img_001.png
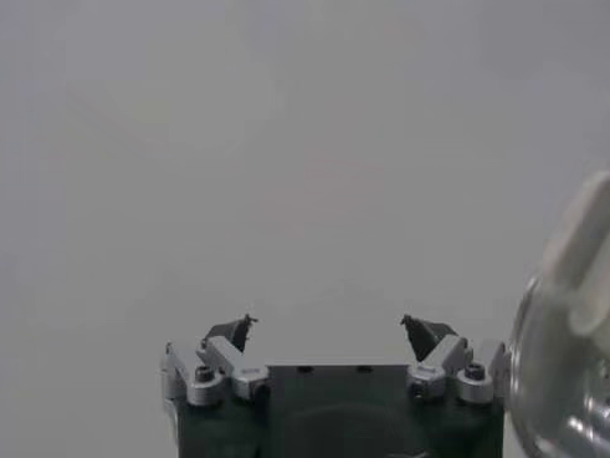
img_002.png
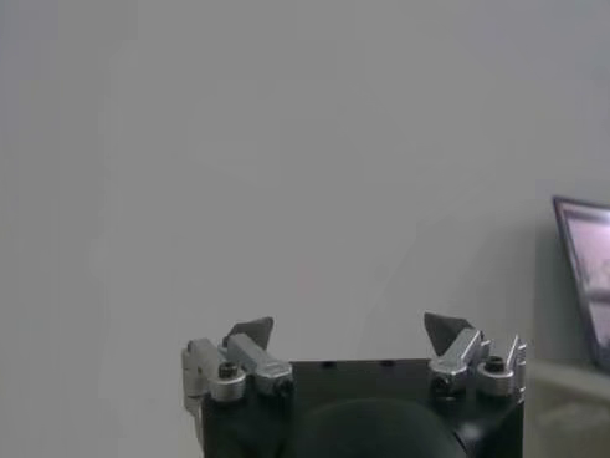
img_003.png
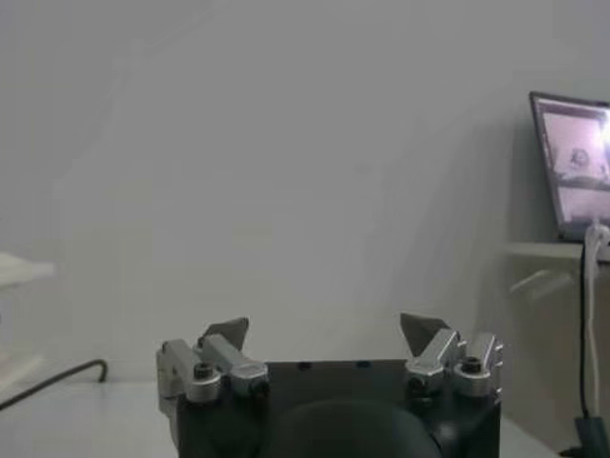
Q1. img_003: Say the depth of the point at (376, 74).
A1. roughly 677 millimetres

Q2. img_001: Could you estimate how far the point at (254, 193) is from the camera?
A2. roughly 600 millimetres

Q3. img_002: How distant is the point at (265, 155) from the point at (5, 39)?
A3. roughly 353 millimetres

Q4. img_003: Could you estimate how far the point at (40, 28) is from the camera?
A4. roughly 567 millimetres

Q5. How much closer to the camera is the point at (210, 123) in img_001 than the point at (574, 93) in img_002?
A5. 104 millimetres

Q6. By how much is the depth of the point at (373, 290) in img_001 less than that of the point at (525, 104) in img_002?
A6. 105 millimetres

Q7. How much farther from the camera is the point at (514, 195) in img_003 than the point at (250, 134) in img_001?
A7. 120 millimetres

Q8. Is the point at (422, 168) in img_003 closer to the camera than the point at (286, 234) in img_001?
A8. nope

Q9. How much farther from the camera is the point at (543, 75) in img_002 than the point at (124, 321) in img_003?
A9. 120 millimetres

